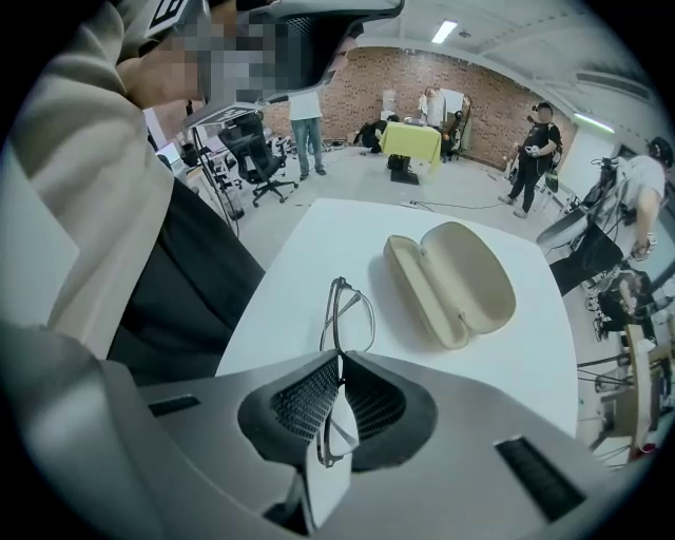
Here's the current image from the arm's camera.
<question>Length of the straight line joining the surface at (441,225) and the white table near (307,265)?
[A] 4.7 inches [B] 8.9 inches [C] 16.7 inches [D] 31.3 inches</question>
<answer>B</answer>
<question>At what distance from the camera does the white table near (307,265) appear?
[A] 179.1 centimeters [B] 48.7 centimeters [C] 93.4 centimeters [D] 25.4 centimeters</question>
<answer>D</answer>
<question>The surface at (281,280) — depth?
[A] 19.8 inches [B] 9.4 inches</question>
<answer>B</answer>
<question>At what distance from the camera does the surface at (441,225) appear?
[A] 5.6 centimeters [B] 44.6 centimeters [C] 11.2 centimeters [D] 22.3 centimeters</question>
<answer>D</answer>
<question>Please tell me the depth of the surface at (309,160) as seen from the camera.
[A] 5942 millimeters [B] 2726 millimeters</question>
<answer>B</answer>
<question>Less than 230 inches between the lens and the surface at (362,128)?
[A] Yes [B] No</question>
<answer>A</answer>
